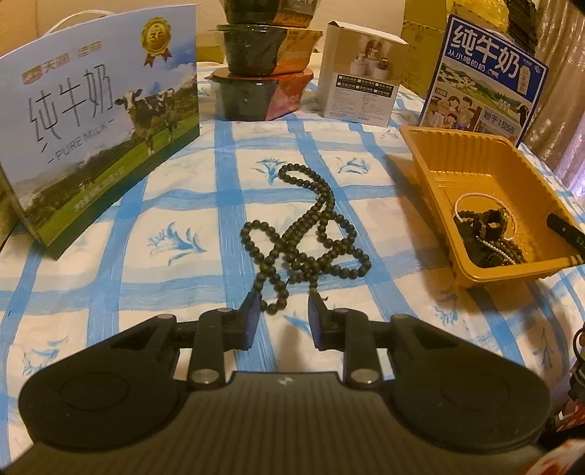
Seen from the camera, which is farther off, the white-and-green milk carton at x=95, y=135 or the small white box at x=362, y=87? -> the small white box
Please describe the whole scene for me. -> A dark beaded strand lies loosely looped on a striped cloth with blue palm-tree prints, in front of a black two-fingered gripper. To the left is a large carton with a cow on a green field, and to the right an orange-yellow tray holds more beaded items. Stacked bowls and a couple of printed boxes or cards stand at the back.
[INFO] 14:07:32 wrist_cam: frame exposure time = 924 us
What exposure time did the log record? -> 924 us
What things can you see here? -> Beaded strand, cow-print carton, stacked bowls, printed boxes, orange-yellow tray, striped tablecloth, black gripper
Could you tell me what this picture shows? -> A black gripper reaches over a blue-and-white striped tablecloth where a dark beaded strand lies among boxes, stacked bowls and an orange-yellow tray.
